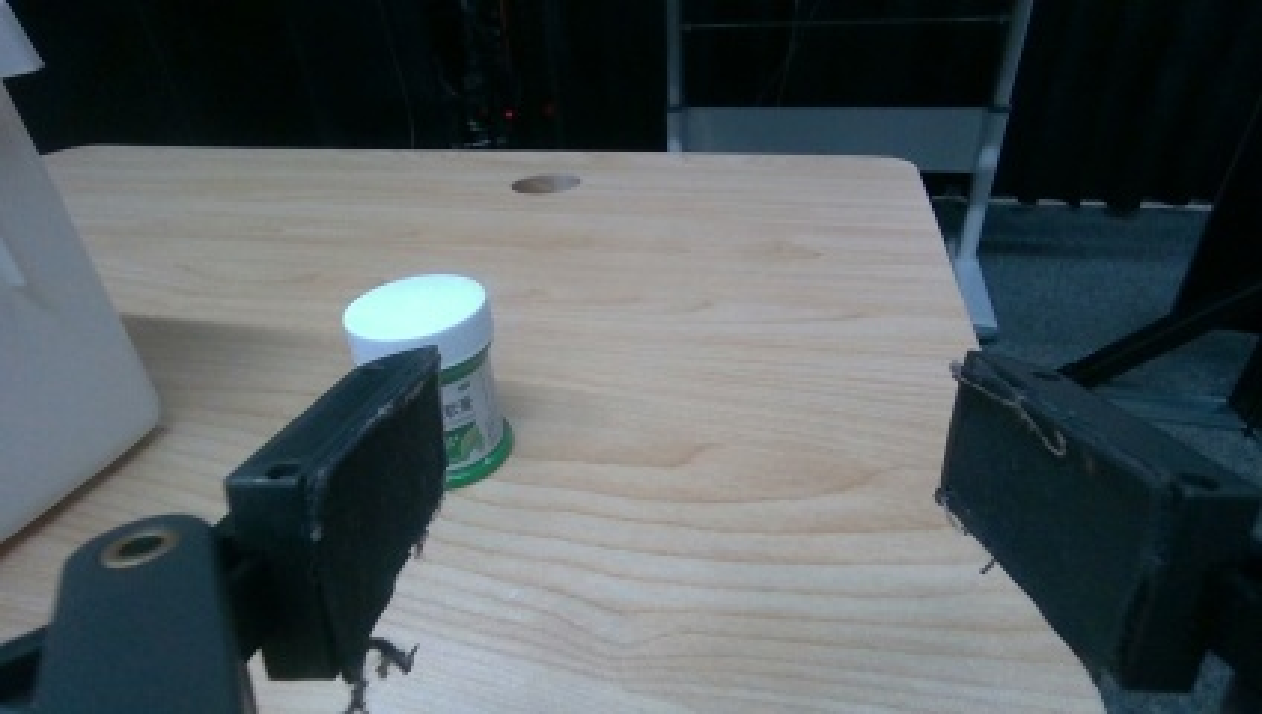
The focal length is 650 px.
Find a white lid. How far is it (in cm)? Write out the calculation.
Location: (424, 310)
Endpoints: (343, 321), (489, 321)
Span in the image = 489 - 343 = 146 px
Real span: about 4.0 cm
Distance = focal length * real span / span in the image = 650 * 4.0 / 146 = 17.8 cm
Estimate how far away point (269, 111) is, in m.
2.054
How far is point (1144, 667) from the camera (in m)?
0.065
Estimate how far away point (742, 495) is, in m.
0.189
